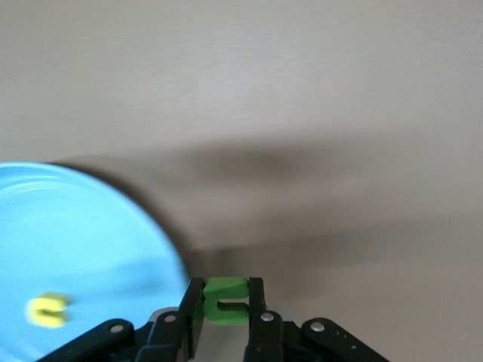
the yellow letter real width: 1.1 in.
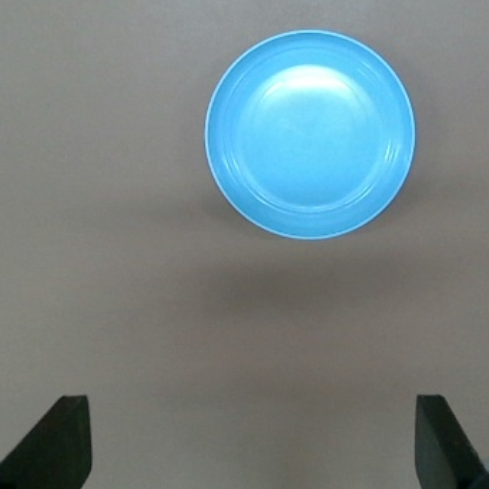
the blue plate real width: 7.8 in.
